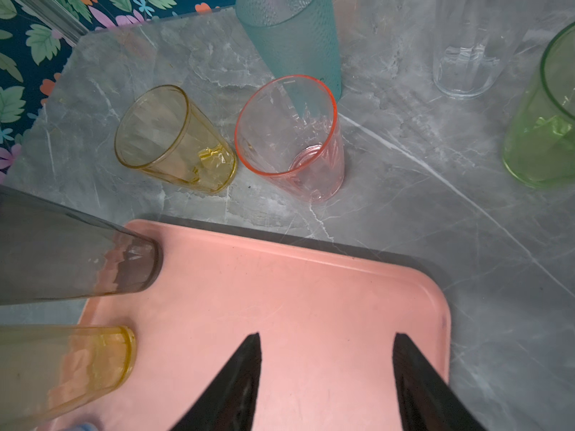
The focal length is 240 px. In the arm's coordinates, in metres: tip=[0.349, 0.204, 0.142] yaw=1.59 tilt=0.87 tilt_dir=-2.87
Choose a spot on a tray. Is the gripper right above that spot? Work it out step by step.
Tray: pixel (326, 306)
Going straight down, the gripper lands at: (363, 325)
Error right in the picture ≈ -0.033 m
Error up in the picture ≈ 0.015 m
Picture right, in the arm's axes = (cos(yaw), sin(yaw)) = (cos(1.59), sin(1.59)) = (-0.019, 1.000)
Picture up, in the arm's axes = (-sin(yaw), cos(yaw)) = (-1.000, -0.019)
Move = error right · picture right + error up · picture up = -0.033 · (-0.019, 1.000) + 0.015 · (-1.000, -0.019) = (-0.014, -0.033) m
Target = tip + move = (0.349, 0.204) + (-0.014, -0.033) = (0.335, 0.171) m
Length of the move = √((-0.014)² + (-0.033)²) = 0.036 m
Lined up (within 0.02 m)? 0.036 ≥ 0.02, so no
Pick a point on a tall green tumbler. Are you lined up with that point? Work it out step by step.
Tall green tumbler: pixel (568, 135)
Going straight down, the gripper lands at: (363, 325)
Error right in the picture ≈ 0.134 m
Error up in the picture ≈ 0.098 m
Picture right, in the arm's axes = (cos(yaw), sin(yaw)) = (cos(1.59), sin(1.59)) = (-0.019, 1.000)
Picture up, in the arm's axes = (-sin(yaw), cos(yaw)) = (-1.000, -0.019)
Move = error right · picture right + error up · picture up = 0.134 · (-0.019, 1.000) + 0.098 · (-1.000, -0.019) = (-0.101, 0.132) m
Target = tip + move = (0.349, 0.204) + (-0.101, 0.132) = (0.248, 0.336) m
Length of the move = √((-0.101)² + 0.132²) = 0.166 m
Lined up (within 0.02 m)? 0.166 ≥ 0.02, so no
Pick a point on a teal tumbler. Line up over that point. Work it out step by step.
Teal tumbler: pixel (290, 29)
Going straight down, the gripper lands at: (363, 325)
Error right in the picture ≈ -0.028 m
Error up in the picture ≈ 0.200 m
Picture right, in the arm's axes = (cos(yaw), sin(yaw)) = (cos(1.59), sin(1.59)) = (-0.019, 1.000)
Picture up, in the arm's axes = (-sin(yaw), cos(yaw)) = (-1.000, -0.019)
Move = error right · picture right + error up · picture up = -0.028 · (-0.019, 1.000) + 0.200 · (-1.000, -0.019) = (-0.199, -0.032) m
Target = tip + move = (0.349, 0.204) + (-0.199, -0.032) = (0.150, 0.172) m
Length of the move = √((-0.199)² + (-0.032)²) = 0.202 m
Lined up before the move (within 0.02 m)? 0.202 ≥ 0.02, so no
